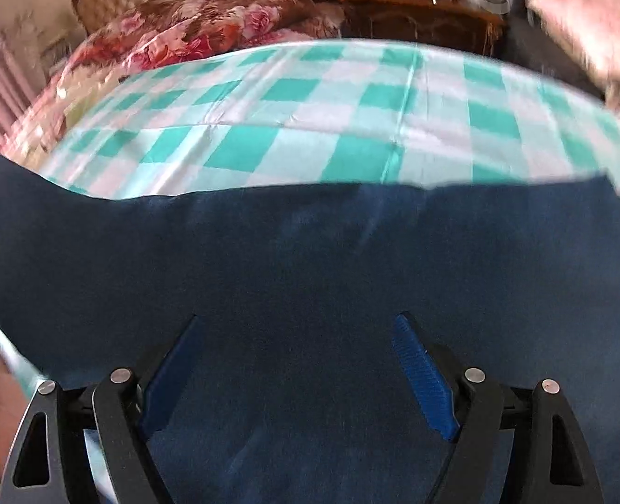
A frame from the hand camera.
Which is the closer of the two, the spot at pixel <361, 111> or the spot at pixel <329, 257>? Use a full sentence.
Answer: Between the spot at pixel <361, 111> and the spot at pixel <329, 257>, the one closer to the camera is the spot at pixel <329, 257>.
Give me the range from the camera to the spot at pixel <497, 309>. Use a full sentence.
Answer: The distance from the camera to the spot at pixel <497, 309> is 130 mm.
Which is further off, the spot at pixel <452, 364> or the spot at pixel <300, 263>? Use a full sentence.
Answer: Ranking the spot at pixel <452, 364> and the spot at pixel <300, 263> by depth, the farther comes out as the spot at pixel <300, 263>.
The spot at pixel <66, 277> is how far from the camera? Use a full sentence.
Answer: The spot at pixel <66, 277> lies at roughly 188 mm from the camera.
